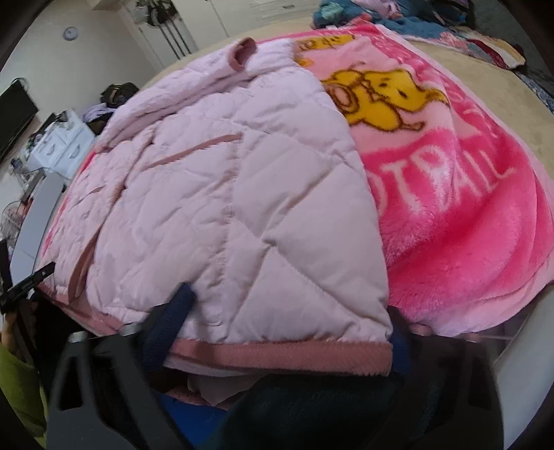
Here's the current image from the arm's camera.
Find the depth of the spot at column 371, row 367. ~56 millimetres
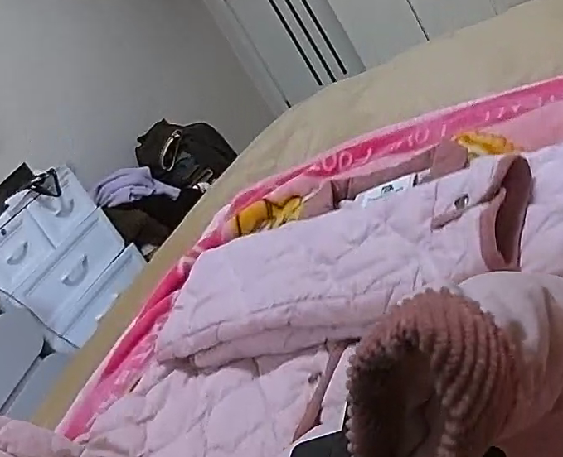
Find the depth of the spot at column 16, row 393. ~1389 millimetres
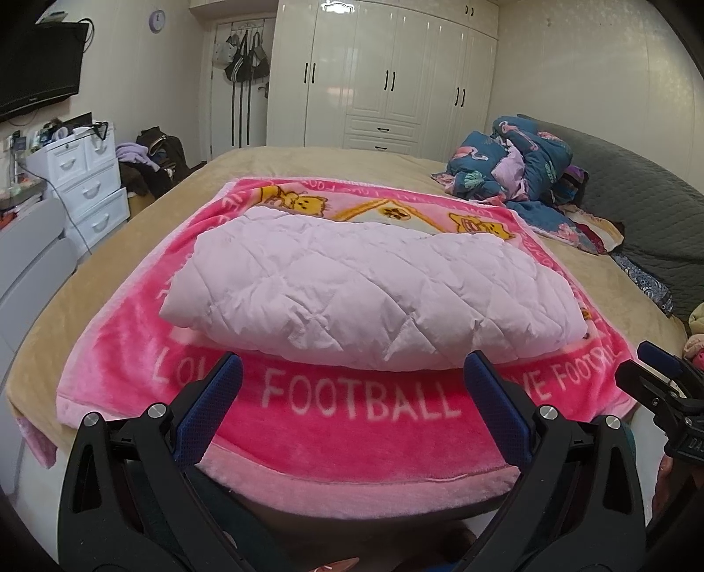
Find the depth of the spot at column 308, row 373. ~302 millimetres
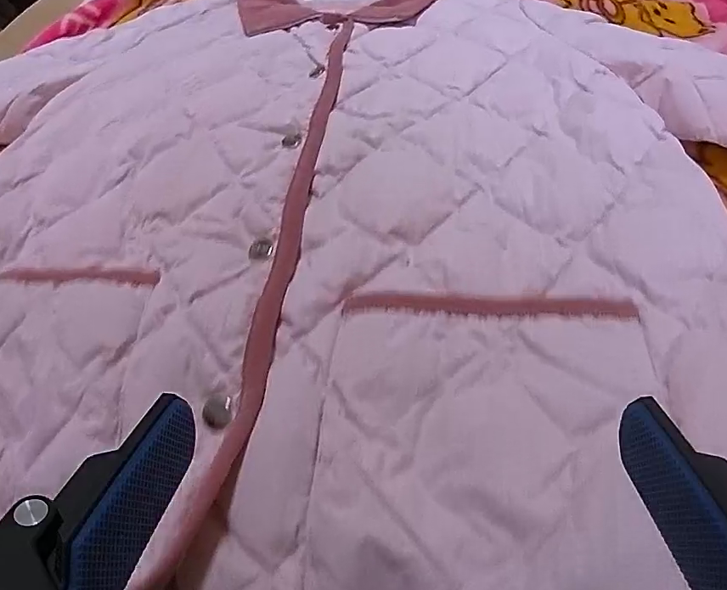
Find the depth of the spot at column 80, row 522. ~70 millimetres
